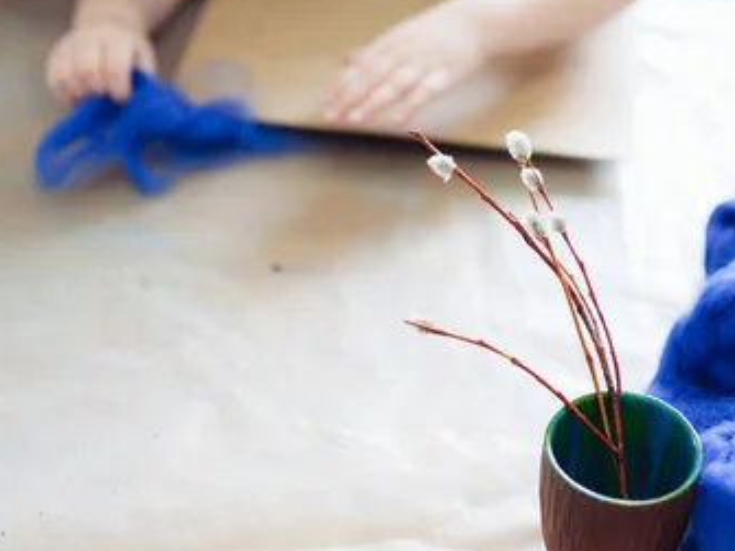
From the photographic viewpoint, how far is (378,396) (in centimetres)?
66

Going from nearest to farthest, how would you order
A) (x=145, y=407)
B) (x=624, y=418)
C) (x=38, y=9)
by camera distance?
(x=624, y=418) → (x=145, y=407) → (x=38, y=9)

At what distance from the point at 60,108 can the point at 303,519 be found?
40 centimetres

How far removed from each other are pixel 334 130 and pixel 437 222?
0.36 ft

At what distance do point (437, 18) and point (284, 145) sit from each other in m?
0.14

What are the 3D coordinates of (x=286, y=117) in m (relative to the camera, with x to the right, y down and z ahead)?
(-0.06, -0.11, 0.82)

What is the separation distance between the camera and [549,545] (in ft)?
1.86

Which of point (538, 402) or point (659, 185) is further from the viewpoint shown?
point (659, 185)

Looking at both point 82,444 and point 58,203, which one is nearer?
point 82,444

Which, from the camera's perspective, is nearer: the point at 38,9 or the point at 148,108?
the point at 148,108

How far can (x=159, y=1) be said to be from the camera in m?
0.92

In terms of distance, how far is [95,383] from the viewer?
0.68 meters

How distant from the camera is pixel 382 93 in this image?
2.58 feet

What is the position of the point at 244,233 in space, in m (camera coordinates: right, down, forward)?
(-0.08, -0.03, 0.77)

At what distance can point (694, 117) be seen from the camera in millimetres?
849

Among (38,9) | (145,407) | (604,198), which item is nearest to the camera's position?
(145,407)

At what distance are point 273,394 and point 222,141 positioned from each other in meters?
0.22

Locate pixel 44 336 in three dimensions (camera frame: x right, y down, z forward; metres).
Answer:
(-0.19, 0.04, 0.70)

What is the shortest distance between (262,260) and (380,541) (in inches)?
8.6

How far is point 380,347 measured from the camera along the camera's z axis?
69 centimetres

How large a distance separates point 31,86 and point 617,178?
0.43m

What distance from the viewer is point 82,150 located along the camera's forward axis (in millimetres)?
816

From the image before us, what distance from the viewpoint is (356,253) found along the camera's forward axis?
2.47ft
